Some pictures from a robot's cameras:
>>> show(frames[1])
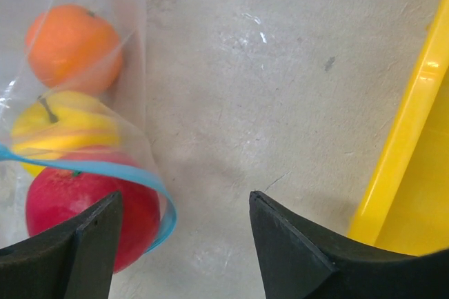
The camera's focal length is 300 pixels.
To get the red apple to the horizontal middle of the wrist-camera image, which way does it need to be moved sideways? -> Right
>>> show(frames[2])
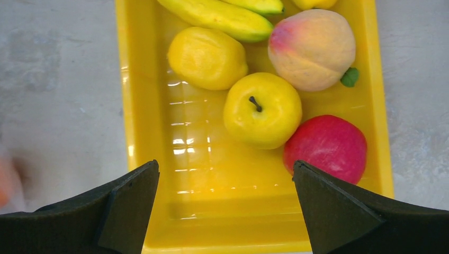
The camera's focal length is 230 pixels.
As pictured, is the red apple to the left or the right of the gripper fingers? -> Right
